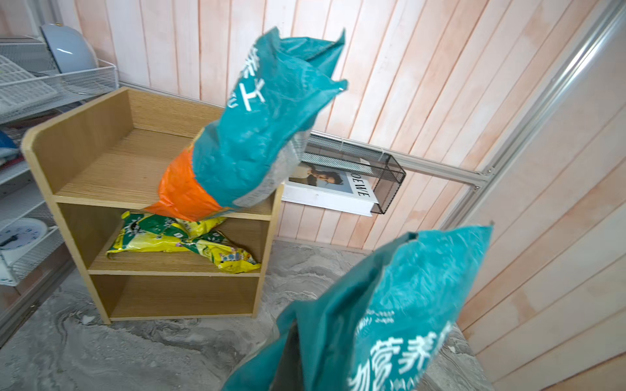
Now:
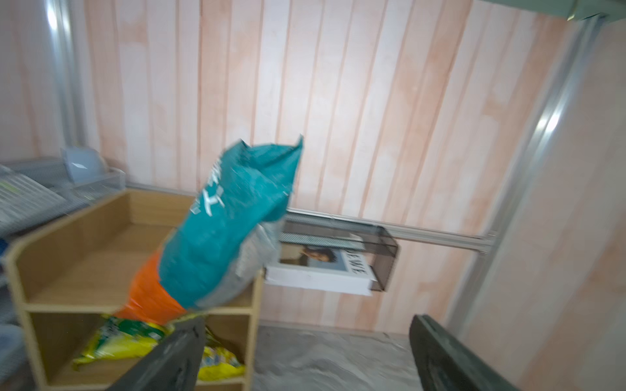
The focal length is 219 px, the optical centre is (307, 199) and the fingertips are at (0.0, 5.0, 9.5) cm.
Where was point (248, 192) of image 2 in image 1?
[297, 84]
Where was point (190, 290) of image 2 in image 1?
[230, 187]
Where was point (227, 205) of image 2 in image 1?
[269, 100]
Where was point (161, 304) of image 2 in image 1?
[197, 200]
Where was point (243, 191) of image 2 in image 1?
[290, 83]
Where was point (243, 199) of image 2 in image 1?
[289, 93]
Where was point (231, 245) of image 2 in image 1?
[278, 142]
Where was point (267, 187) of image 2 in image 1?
[319, 80]
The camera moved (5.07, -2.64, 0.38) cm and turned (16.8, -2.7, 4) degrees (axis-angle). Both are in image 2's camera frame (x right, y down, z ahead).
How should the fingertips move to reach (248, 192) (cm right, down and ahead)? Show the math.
Same point in image 1: (297, 84)
Lens distortion: small
Corrected for the turn = (297, 84) rotated by (-16.8, 2.7, -4) degrees = (303, 157)
Parallax in x = 303 - 248 = 55 px
Pixels from centre = 303 - 307 = -4 px
Depth = (focal length * move right - pixels from centre * move ahead) / parallax = (219 * 5.07 - (-4) * 0.38) / 55 = (1110.33 - (-1.52)) / 55 = 1111.85 / 55 = 20.2 cm
Right of the camera = (x - centre x) * depth / focal length = (248 - 307) * 20.2 / 219 = -5.4 cm
Down from the camera = (y - centre y) * depth / focal length = (192 - 199) * 20.2 / 219 = -0.6 cm
From the fingertips = (right, down, depth) - fingertips = (-5.4, -0.6, 20.2) - (0.0, 5.0, 9.5) = (-5.4, -5.6, 10.7) cm
Between the fingers? no
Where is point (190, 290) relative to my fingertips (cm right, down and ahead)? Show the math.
Same point in image 1: (230, 187)
Lens distortion: small
Corrected for the turn = (230, 187) rotated by (-16.8, 2.7, -4) degrees = (241, 257)
Parallax in x = 241 - 190 = 51 px
Pixels from centre = 241 - 307 = -66 px
Depth = (focal length * move right - pixels from centre * move ahead) / parallax = (219 * 5.07 - (-66) * 0.38) / 51 = (1110.33 - (-25.08)) / 51 = 1135.41 / 51 = 22.3 cm
Right of the camera ≈ -11.8 cm
Down from the camera ≈ 8.7 cm
From the fingertips = (right, down, depth) - fingertips = (-11.8, 8.7, 22.3) - (0.0, 5.0, 9.5) = (-11.8, 3.7, 12.8) cm
Between the fingers? no
